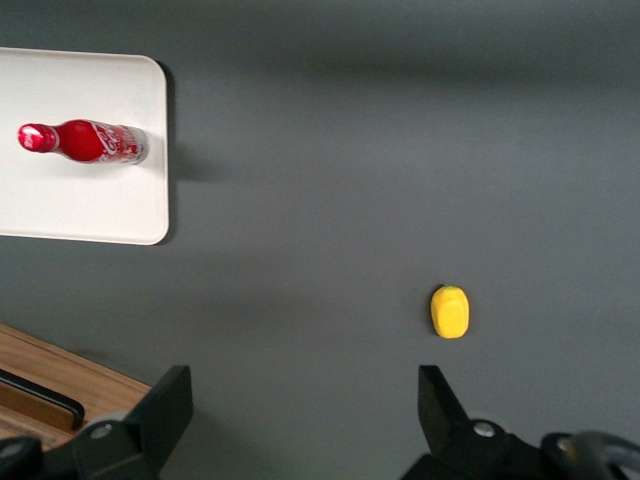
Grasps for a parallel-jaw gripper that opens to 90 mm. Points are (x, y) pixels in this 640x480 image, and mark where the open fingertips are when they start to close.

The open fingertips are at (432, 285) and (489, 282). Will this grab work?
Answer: No

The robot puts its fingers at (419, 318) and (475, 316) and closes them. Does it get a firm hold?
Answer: Yes

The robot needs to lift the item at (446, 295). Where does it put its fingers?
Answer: [[423, 310], [471, 306]]

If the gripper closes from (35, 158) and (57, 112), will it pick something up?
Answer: Yes

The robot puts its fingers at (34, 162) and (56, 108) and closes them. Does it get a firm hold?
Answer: Yes

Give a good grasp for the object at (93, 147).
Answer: [[61, 116], [63, 163]]

